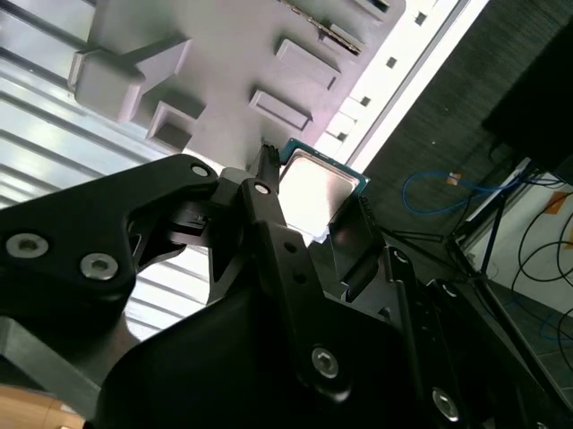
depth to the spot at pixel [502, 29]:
104 centimeters.
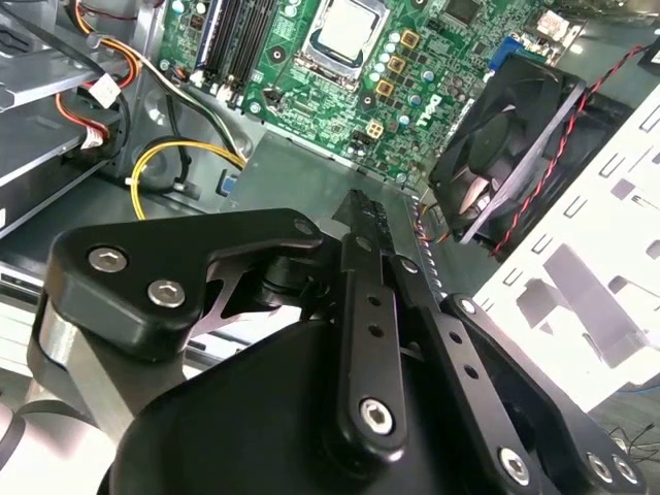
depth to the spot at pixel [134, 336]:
7 centimeters.
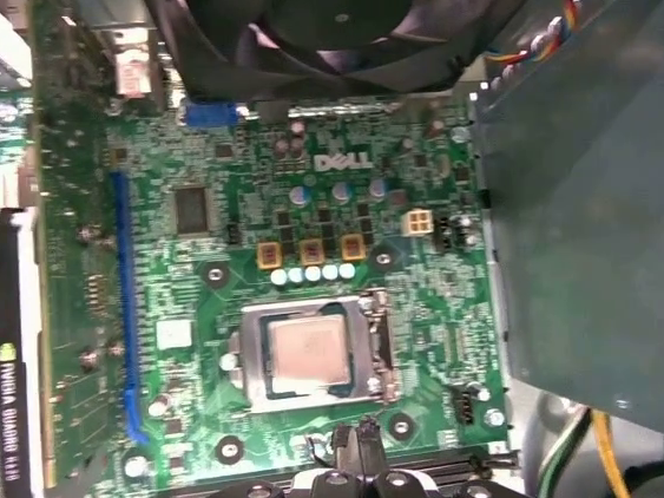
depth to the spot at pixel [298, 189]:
20 centimeters.
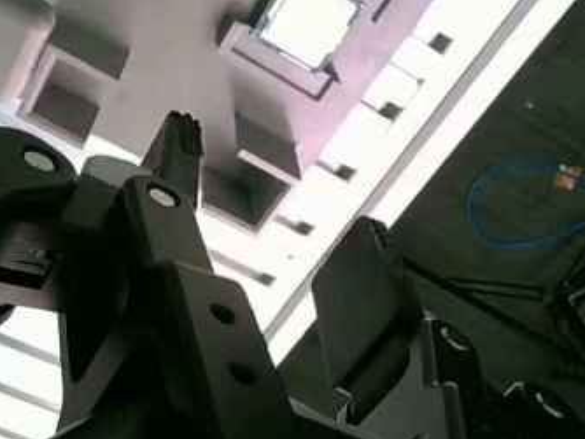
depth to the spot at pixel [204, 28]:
32 centimeters.
